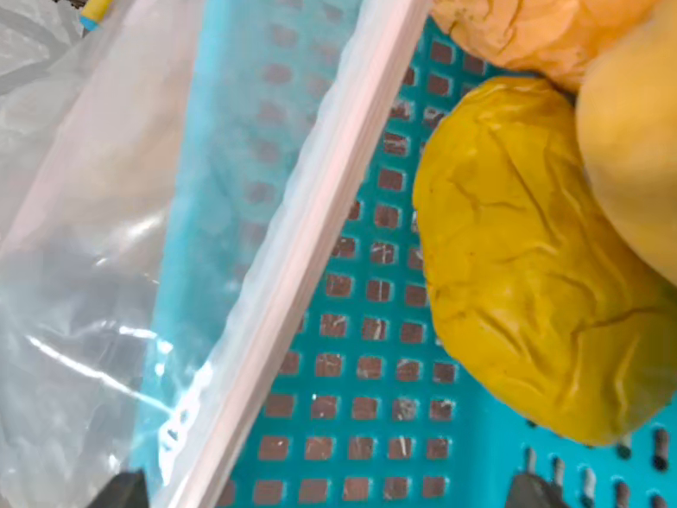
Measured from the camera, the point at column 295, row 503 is 17.0 centimeters away.
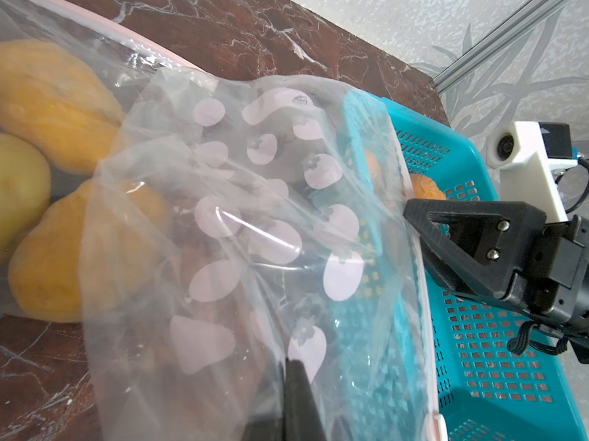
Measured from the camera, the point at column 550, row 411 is 29.8 centimeters away.
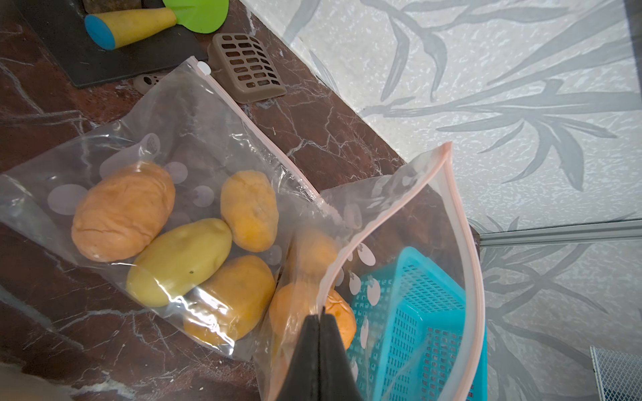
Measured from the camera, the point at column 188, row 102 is 26.5 centimeters away.
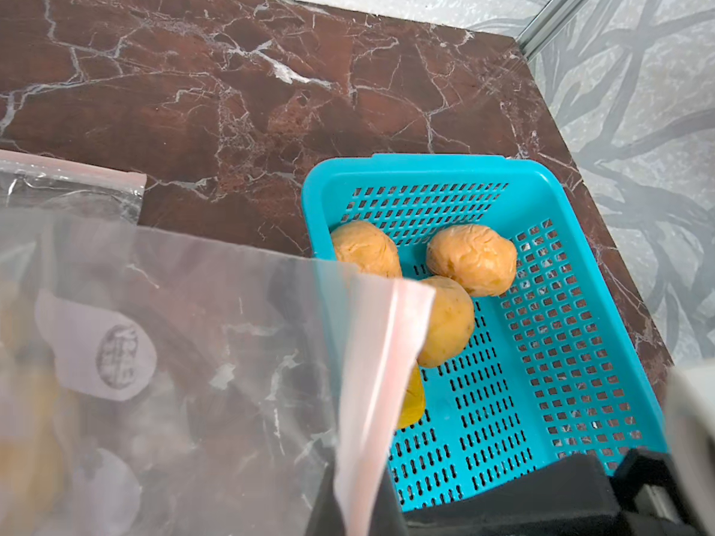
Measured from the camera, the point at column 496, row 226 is 41.0 centimeters away.
